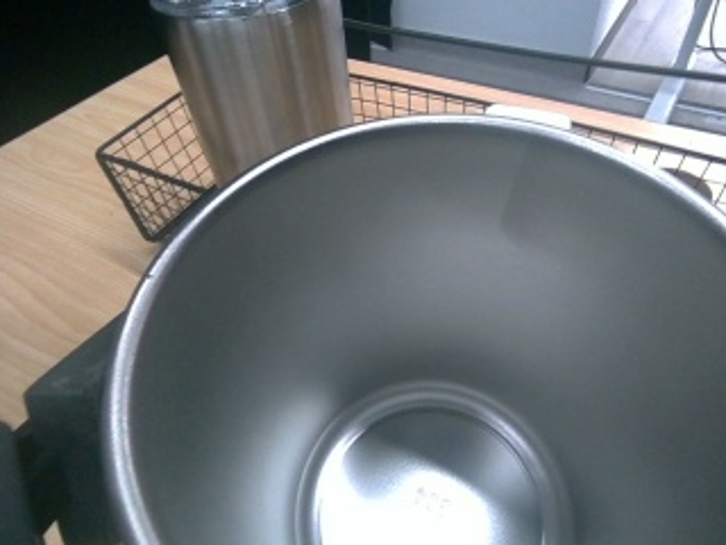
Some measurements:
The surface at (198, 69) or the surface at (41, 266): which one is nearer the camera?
the surface at (198, 69)
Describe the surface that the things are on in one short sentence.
They are on a light wooden tabletop.
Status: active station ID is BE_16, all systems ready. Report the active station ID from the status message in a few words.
BE_16
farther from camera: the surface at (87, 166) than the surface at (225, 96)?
yes
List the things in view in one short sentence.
There is a large metal bowl, a stainless steel tumbler with a clear lid, a black wire basket and a wooden table.
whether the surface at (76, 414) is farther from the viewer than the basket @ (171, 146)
no
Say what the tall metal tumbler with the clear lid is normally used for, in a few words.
Holding drinks
